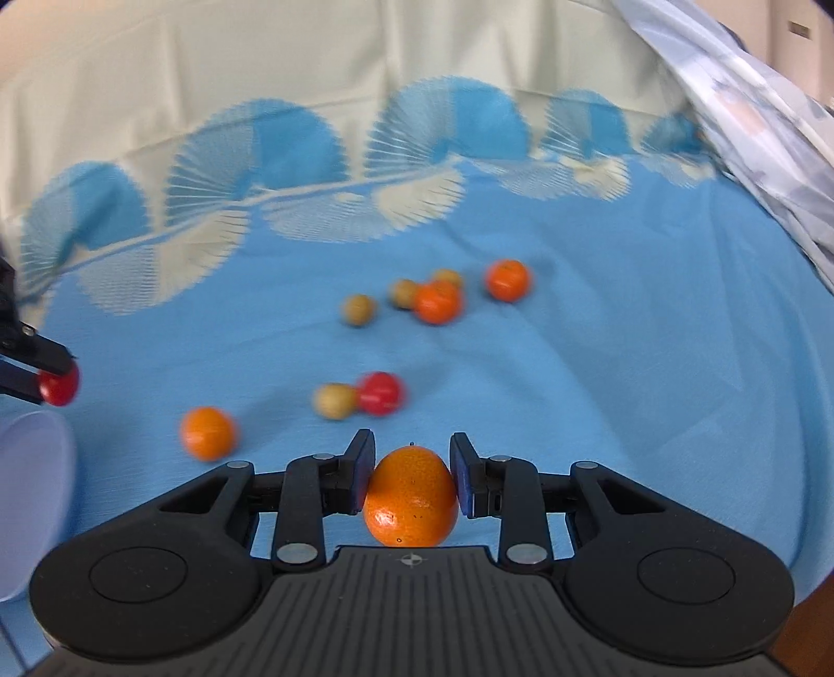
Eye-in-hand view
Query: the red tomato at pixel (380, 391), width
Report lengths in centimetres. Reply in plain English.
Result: Edge to edge, the red tomato at pixel (380, 391) spans 2.8cm.
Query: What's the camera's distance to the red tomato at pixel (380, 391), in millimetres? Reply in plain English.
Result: The red tomato at pixel (380, 391) sits 243mm from the camera.
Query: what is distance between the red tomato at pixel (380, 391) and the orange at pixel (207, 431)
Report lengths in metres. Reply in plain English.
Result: The actual distance between the red tomato at pixel (380, 391) and the orange at pixel (207, 431) is close to 0.116m.
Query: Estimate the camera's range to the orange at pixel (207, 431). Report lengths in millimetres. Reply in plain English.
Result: The orange at pixel (207, 431) sits 220mm from the camera.
